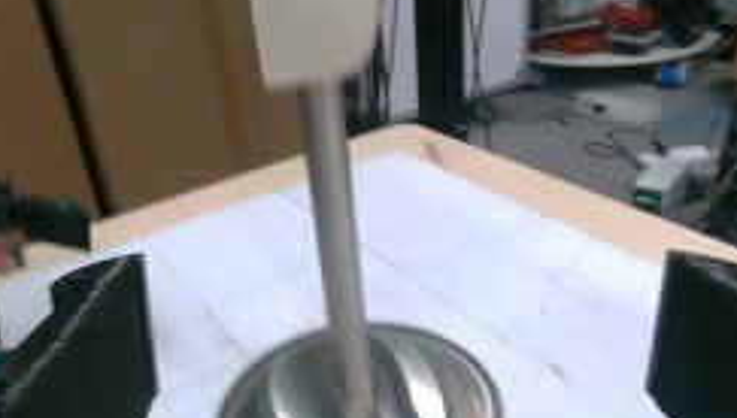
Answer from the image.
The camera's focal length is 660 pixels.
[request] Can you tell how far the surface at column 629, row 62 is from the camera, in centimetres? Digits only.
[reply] 281.2
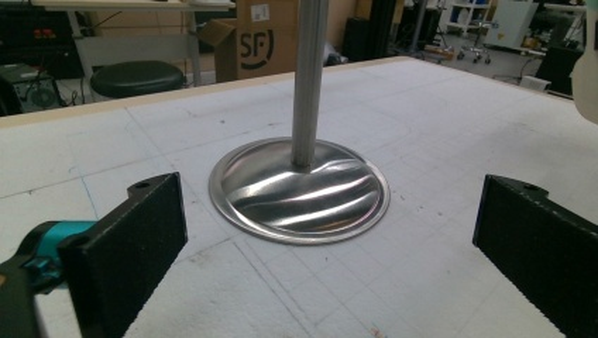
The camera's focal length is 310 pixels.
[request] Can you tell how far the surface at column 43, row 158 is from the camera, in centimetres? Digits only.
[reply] 27.8
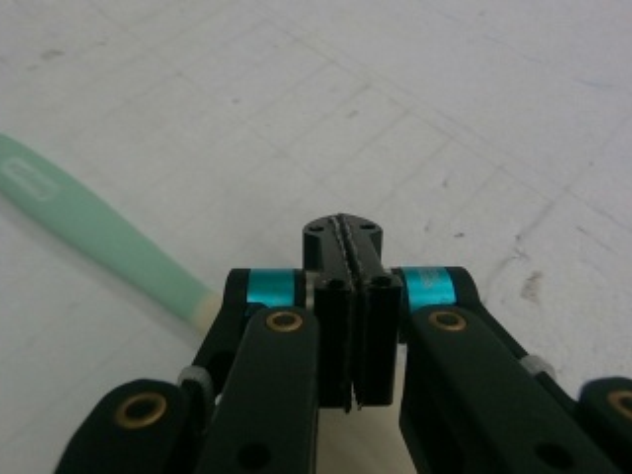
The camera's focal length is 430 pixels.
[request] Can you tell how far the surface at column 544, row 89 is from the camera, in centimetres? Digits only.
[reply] 17.6
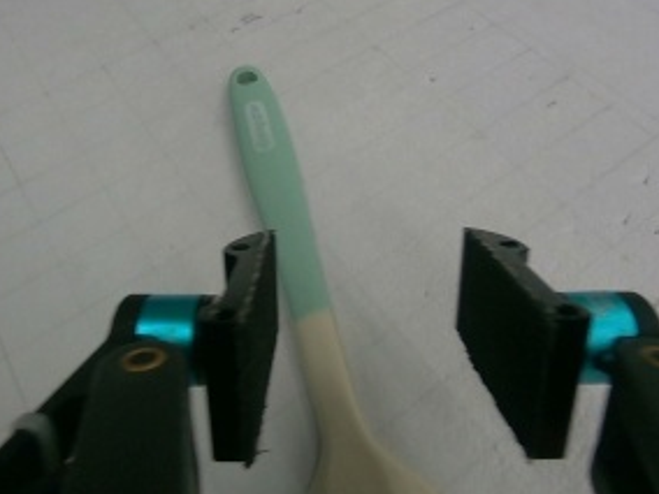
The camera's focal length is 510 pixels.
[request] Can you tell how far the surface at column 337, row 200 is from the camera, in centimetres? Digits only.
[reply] 17.1
